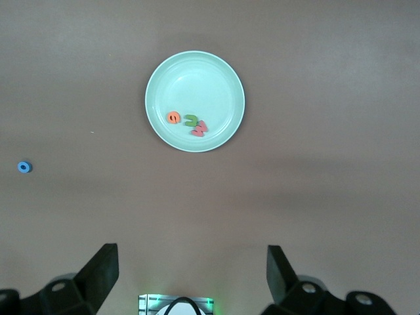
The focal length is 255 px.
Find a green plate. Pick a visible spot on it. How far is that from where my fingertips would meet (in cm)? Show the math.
Where the fingertips would meet: at (194, 251), depth ≈ 16.4 cm
Green plate: at (197, 76), depth ≈ 51.0 cm
Ahead = object depth − fingertip depth = 51.0 − 16.4 = 34.6 cm
Right of the fingertips ≈ -1.8 cm
Down from the fingertips ≈ -22.5 cm
Distance = √(ahead² + right² + down²) = √(34.6² + (-1.8)² + (-22.5)²) = 41.3 cm
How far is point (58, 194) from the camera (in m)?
0.577
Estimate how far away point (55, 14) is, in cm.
48.0
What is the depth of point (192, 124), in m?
0.533
